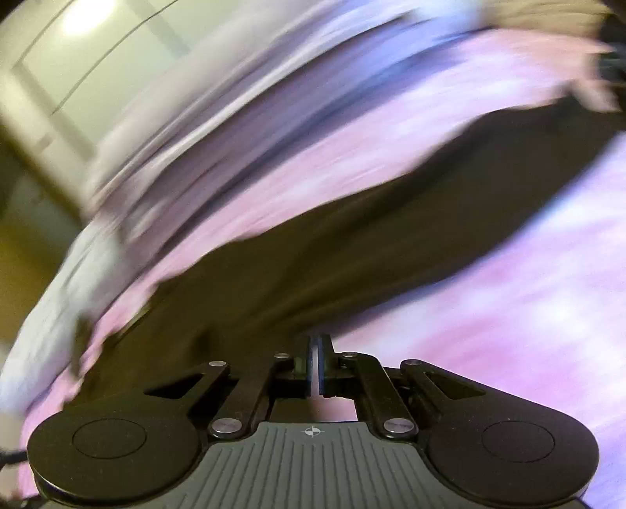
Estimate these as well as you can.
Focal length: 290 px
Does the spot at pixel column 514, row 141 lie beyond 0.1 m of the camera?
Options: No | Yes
Yes
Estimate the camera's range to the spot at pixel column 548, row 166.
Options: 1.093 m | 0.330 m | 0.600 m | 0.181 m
0.181 m
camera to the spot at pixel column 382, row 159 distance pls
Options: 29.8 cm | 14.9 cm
29.8 cm
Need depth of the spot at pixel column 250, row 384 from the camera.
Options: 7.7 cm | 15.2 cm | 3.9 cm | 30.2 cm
7.7 cm
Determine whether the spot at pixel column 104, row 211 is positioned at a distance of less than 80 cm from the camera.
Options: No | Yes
Yes
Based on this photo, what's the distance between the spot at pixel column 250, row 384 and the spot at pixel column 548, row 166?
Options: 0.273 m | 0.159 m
0.273 m
